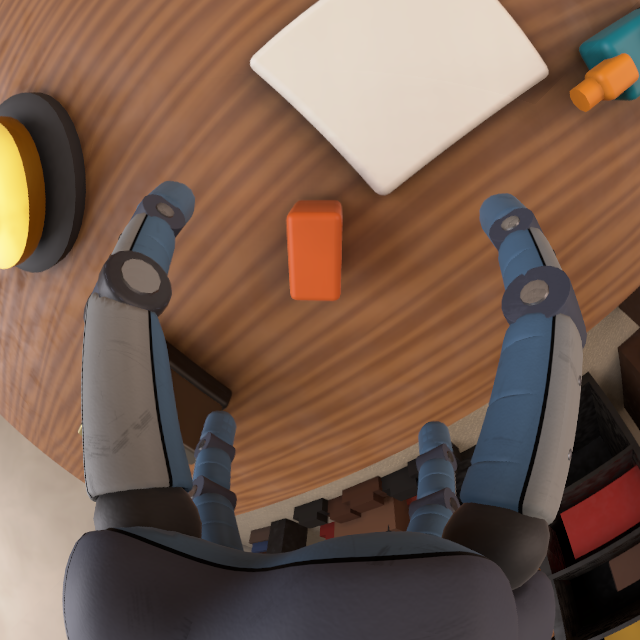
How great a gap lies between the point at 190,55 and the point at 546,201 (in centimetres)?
24.6

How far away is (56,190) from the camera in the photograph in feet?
0.531

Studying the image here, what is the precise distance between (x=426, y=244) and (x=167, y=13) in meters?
0.230

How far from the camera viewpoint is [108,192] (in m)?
0.181

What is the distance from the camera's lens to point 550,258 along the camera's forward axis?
6.2cm

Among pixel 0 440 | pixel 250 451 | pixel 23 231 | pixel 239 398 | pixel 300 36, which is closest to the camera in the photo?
pixel 300 36

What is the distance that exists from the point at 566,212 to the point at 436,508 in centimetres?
20.7

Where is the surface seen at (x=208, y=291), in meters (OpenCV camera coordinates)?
(-0.080, -0.021, 0.220)

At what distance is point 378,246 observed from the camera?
0.196m

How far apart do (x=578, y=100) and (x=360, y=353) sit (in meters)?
0.233

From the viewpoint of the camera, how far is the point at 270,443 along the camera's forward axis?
0.310 meters

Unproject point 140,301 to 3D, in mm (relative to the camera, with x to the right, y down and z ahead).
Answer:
(-38, -4, 59)

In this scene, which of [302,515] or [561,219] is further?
[302,515]

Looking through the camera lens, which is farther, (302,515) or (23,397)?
(302,515)

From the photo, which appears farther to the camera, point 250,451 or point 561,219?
point 250,451

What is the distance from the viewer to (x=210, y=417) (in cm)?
16.5

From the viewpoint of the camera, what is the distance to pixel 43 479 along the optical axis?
1501mm

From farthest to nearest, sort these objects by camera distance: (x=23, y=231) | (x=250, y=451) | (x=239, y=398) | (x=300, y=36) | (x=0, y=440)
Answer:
(x=0, y=440)
(x=250, y=451)
(x=239, y=398)
(x=23, y=231)
(x=300, y=36)

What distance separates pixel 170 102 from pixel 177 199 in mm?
119

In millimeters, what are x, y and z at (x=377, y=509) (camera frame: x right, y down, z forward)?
(327, 1079, 1576)

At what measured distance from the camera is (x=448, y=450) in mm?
147

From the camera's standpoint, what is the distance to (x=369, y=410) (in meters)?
0.275

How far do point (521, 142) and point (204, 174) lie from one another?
20.1 centimetres
